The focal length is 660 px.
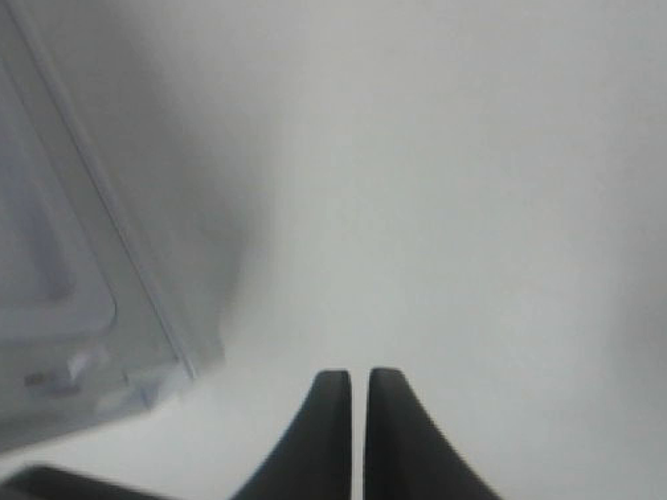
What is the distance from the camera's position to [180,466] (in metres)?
0.32

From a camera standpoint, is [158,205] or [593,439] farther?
[158,205]

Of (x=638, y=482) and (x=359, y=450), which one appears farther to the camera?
(x=638, y=482)

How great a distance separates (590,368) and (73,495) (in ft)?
0.88

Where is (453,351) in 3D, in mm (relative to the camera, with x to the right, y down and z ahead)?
(46, 39, 251)

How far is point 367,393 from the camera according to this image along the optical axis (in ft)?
0.35

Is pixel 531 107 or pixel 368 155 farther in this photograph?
pixel 368 155

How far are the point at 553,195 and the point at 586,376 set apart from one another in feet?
0.21

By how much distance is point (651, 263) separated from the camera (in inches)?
8.57

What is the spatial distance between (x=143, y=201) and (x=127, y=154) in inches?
1.08

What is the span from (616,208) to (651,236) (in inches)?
0.57

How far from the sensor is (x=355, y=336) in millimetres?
272

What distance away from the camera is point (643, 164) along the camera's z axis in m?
0.22

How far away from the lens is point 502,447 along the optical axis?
0.24 m

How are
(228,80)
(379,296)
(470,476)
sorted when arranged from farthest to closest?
(228,80) > (379,296) > (470,476)

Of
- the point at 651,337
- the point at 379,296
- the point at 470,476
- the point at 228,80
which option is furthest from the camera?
the point at 228,80

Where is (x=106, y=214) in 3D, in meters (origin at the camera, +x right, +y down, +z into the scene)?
(-0.115, -0.018, 0.339)

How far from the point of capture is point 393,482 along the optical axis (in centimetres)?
8.1

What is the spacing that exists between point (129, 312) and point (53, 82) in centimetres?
14.5

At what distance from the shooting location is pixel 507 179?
24.2cm

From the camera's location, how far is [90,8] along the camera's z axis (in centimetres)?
36.0

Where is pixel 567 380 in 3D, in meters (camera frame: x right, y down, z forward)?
(0.082, 0.046, 0.231)

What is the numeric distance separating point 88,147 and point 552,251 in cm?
24.6
